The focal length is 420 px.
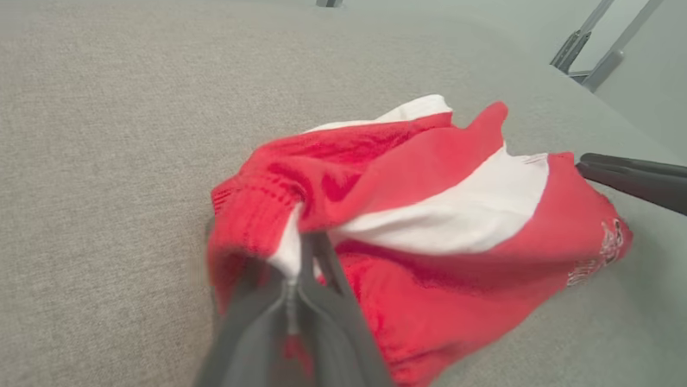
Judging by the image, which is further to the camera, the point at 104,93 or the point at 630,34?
the point at 630,34

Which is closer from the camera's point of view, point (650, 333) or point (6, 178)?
point (6, 178)

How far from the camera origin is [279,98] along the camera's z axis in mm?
297

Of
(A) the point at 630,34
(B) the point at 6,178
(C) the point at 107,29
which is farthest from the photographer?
(A) the point at 630,34

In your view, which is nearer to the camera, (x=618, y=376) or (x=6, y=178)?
(x=6, y=178)

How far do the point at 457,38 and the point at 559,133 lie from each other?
184 millimetres

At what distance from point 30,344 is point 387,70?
33.6 cm

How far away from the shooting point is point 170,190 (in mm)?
207

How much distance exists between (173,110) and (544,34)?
1.304 meters

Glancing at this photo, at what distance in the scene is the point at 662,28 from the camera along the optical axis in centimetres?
121.2

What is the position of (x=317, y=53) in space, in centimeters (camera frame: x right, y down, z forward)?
(-2.4, -12.1, 37.1)

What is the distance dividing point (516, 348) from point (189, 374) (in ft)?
0.559

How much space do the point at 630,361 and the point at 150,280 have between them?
285mm

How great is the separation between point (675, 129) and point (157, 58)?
136.8cm

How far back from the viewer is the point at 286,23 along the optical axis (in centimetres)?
40.7

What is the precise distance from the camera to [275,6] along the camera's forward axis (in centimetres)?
43.8

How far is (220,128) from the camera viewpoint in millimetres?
254

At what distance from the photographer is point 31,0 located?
0.298 m

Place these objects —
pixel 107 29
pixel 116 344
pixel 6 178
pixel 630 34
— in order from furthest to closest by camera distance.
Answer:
pixel 630 34, pixel 107 29, pixel 6 178, pixel 116 344

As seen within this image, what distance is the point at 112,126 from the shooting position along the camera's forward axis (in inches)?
8.76

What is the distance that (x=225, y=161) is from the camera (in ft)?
0.770

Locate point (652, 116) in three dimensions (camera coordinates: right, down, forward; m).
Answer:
(0.847, -0.213, 1.250)

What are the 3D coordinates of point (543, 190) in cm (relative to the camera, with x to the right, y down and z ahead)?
(11.0, -0.2, 24.9)
